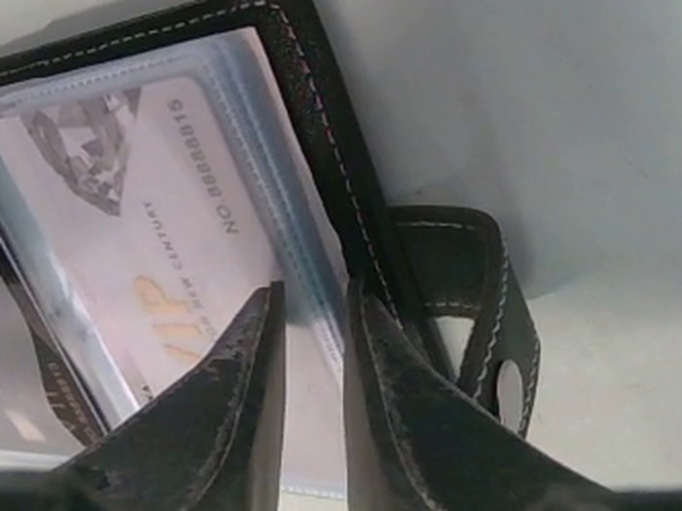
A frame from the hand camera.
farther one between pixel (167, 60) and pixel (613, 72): pixel (167, 60)
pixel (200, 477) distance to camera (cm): 7.4
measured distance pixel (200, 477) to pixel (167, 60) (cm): 8.6
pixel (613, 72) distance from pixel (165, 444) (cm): 7.8
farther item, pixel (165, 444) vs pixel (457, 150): pixel (457, 150)
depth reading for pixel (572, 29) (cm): 12.0
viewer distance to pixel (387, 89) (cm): 13.8
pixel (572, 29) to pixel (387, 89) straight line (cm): 3.1
